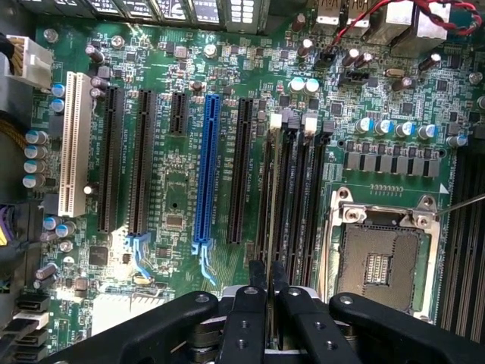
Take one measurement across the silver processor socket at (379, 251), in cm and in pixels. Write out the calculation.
Physical span ≈ 7.6 cm
Endpoints: (322, 246), (435, 257)
Span in the image = √((435 - 322)² + (257 - 246)²) = 114 px
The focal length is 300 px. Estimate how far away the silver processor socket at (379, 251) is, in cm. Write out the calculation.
Distance from the camera = focal length · physical span / span in the image = 300 · 7.6 / 114 = 20.0 cm
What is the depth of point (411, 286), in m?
0.19
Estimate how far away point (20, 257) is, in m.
0.14
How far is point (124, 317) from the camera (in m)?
0.19
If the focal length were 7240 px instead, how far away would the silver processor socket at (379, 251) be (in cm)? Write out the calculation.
Distance from the camera = focal length · physical span / span in the image = 7240 · 7.6 / 114 = 482.7 cm
